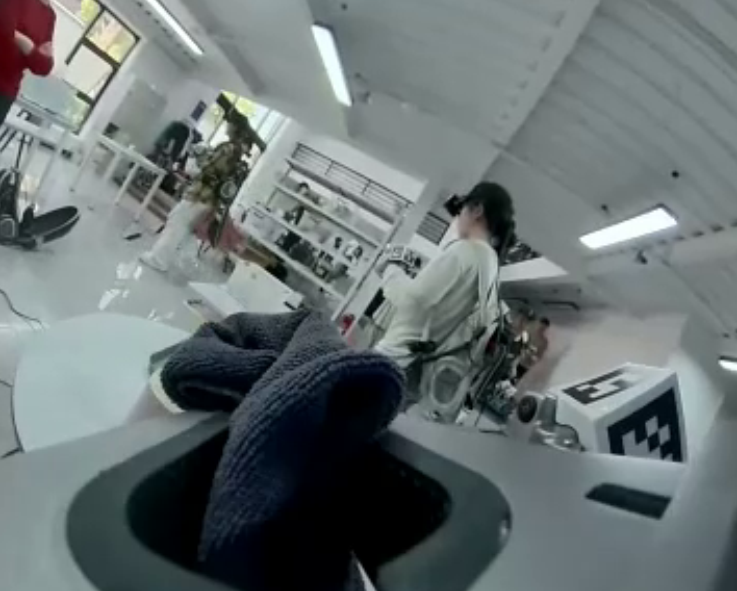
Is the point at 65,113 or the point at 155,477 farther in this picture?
the point at 65,113

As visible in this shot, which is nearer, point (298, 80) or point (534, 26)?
point (534, 26)

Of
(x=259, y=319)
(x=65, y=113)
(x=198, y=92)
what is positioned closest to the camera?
(x=259, y=319)

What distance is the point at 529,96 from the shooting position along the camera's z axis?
6.733 ft

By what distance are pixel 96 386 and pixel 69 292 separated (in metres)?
1.55

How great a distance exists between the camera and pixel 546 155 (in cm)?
270.3

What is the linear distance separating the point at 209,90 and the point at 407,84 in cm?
341.7

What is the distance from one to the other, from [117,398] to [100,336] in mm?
134

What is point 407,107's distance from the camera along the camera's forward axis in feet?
9.81

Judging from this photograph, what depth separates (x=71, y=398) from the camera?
25.7 centimetres

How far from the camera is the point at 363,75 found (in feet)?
9.47

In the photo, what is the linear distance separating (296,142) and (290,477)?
186.59 inches

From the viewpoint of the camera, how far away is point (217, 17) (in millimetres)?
2560

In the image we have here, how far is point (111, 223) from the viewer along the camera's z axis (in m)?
2.38

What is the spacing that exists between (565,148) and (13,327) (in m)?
3.85

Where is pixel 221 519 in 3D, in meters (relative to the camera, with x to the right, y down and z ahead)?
(-0.035, 0.062, 0.071)

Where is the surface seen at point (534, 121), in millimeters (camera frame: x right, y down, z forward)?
(1470, -1392, 2400)

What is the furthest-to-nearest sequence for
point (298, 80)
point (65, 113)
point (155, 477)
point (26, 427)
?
point (298, 80) → point (65, 113) → point (26, 427) → point (155, 477)

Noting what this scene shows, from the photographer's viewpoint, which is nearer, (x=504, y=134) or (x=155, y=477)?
(x=155, y=477)

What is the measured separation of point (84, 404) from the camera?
26.5cm

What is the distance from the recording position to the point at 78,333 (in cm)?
34.0

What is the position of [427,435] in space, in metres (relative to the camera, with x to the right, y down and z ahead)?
(0.018, 0.040, 0.091)

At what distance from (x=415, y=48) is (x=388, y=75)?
561mm
